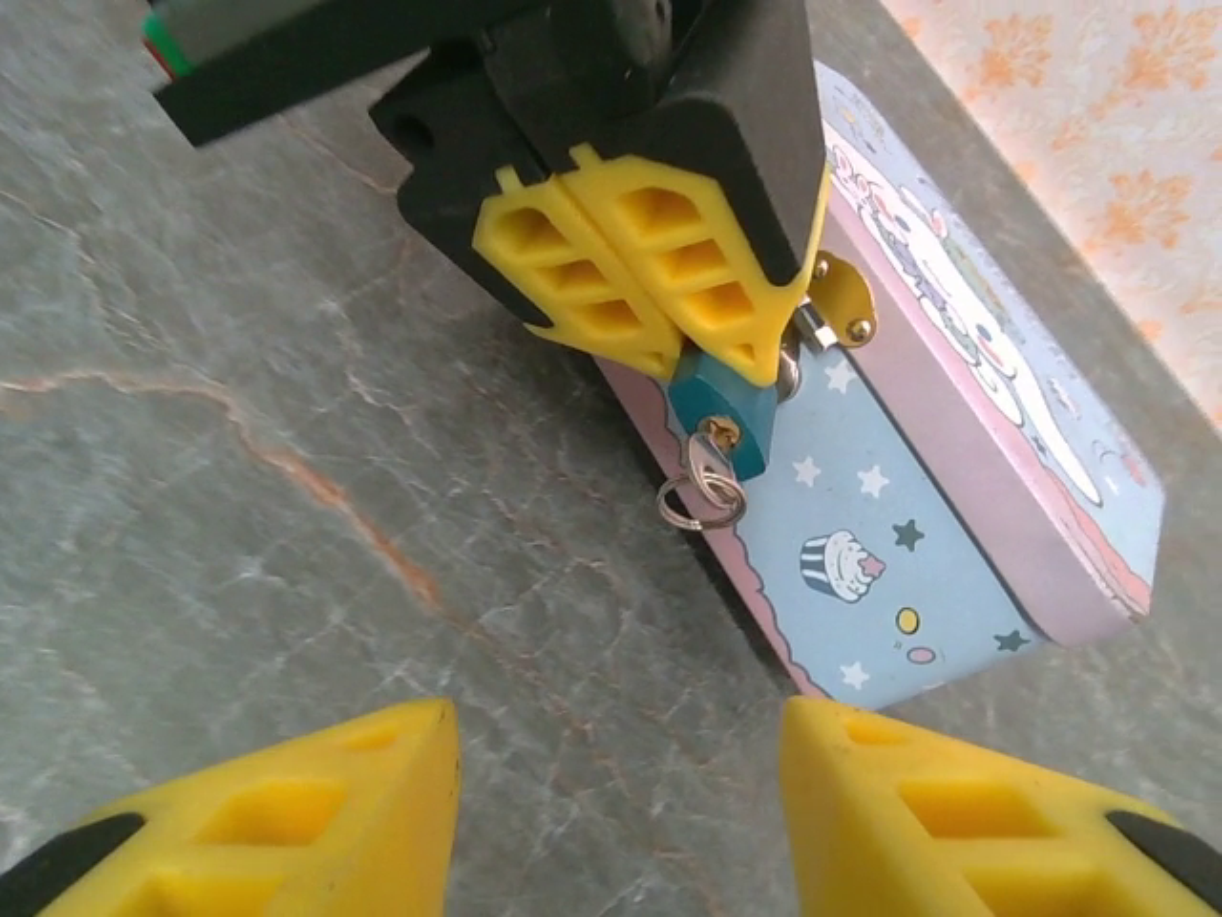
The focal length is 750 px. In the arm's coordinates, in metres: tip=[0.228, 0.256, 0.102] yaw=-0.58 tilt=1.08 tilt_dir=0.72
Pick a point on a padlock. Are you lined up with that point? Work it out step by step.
Padlock: at (716, 400)
Going straight down, the gripper lands at: (435, 812)
Error right in the picture ~ 0.020 m
Error up in the picture ~ 0.059 m
Picture right, in the arm's axes = (cos(yaw), sin(yaw)) = (cos(-0.58), sin(-0.58)) = (0.836, -0.548)
Picture up, in the arm's axes = (-sin(yaw), cos(yaw)) = (0.548, 0.836)
Move = error right * picture right + error up * picture up = 0.020 * (0.836, -0.548) + 0.059 * (0.548, 0.836) = (0.049, 0.038) m
New position = tip + move = (0.228, 0.256) + (0.049, 0.038) = (0.277, 0.294) m
Length of the move = sqrt(0.049**2 + 0.038**2) = 0.062 m
Lined up (within 0.02 m)? 0.062 >= 0.02, so no
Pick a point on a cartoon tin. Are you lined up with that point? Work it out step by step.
Cartoon tin: at (995, 478)
Going straight down, the gripper lands at: (435, 812)
Error right in the picture ~ 0.079 m
Error up in the picture ~ 0.053 m
Picture right, in the arm's axes = (cos(yaw), sin(yaw)) = (cos(-0.58), sin(-0.58)) = (0.836, -0.548)
Picture up, in the arm's axes = (-sin(yaw), cos(yaw)) = (0.548, 0.836)
Move = error right * picture right + error up * picture up = 0.079 * (0.836, -0.548) + 0.053 * (0.548, 0.836) = (0.095, 0.001) m
New position = tip + move = (0.228, 0.256) + (0.095, 0.001) = (0.323, 0.257) m
Length of the move = sqrt(0.095**2 + 0.001**2) = 0.095 m
Lined up (within 0.02 m)? 0.095 >= 0.02, so no
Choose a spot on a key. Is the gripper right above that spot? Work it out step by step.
Key: at (709, 461)
Going straight down, the gripper lands at: (435, 812)
Error right in the picture ~ 0.025 m
Error up in the picture ~ 0.052 m
Picture right, in the arm's axes = (cos(yaw), sin(yaw)) = (cos(-0.58), sin(-0.58)) = (0.836, -0.548)
Picture up, in the arm's axes = (-sin(yaw), cos(yaw)) = (0.548, 0.836)
Move = error right * picture right + error up * picture up = 0.025 * (0.836, -0.548) + 0.052 * (0.548, 0.836) = (0.049, 0.030) m
New position = tip + move = (0.228, 0.256) + (0.049, 0.030) = (0.277, 0.286) m
Length of the move = sqrt(0.049**2 + 0.030**2) = 0.057 m
Lined up (within 0.02 m)? 0.057 >= 0.02, so no
